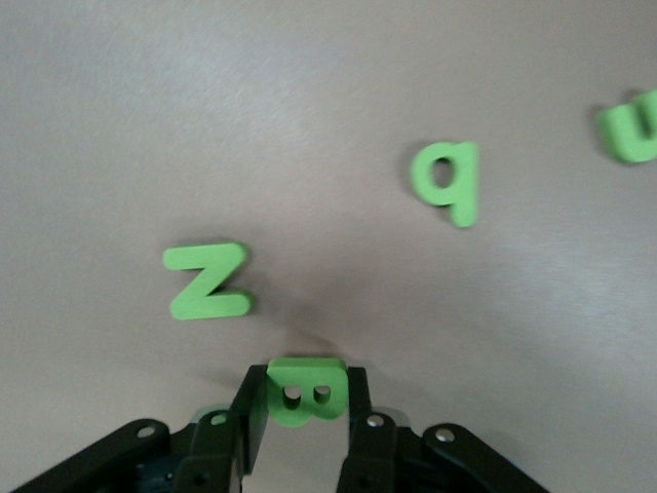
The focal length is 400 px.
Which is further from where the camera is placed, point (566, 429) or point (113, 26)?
point (566, 429)

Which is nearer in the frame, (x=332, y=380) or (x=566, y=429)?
(x=332, y=380)

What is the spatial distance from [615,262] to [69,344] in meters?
0.232

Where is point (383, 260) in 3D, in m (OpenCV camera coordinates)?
(0.021, 0.004, 0.163)

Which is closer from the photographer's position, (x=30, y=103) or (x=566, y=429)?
(x=30, y=103)

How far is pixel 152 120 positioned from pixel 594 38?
0.174 m

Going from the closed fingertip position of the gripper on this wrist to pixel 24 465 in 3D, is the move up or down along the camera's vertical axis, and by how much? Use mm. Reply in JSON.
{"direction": "down", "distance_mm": 32}

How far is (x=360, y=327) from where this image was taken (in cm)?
16.7

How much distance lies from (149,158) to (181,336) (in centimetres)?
7.3

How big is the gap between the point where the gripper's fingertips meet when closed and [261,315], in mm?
40

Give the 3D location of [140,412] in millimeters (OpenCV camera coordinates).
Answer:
(-83, 70, 171)

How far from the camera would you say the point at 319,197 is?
0.159 metres

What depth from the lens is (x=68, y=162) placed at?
0.155 meters

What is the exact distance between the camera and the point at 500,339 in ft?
0.556

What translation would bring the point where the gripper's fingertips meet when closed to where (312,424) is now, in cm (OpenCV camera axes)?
(0.2, 1.4, 0.9)

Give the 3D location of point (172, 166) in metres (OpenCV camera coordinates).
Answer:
(-0.063, -0.033, 0.156)

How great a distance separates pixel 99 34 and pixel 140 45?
0.016 metres

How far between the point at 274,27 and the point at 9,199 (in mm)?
124

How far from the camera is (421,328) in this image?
0.551ft

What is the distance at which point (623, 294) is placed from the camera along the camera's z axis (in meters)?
0.168

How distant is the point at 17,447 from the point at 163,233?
4.54 inches

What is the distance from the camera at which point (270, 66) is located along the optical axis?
15.2cm

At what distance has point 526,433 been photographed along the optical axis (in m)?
0.176

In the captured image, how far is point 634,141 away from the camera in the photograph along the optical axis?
15.1 centimetres

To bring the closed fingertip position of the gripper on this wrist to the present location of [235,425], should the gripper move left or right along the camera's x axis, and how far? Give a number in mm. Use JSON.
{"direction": "left", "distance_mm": 18}
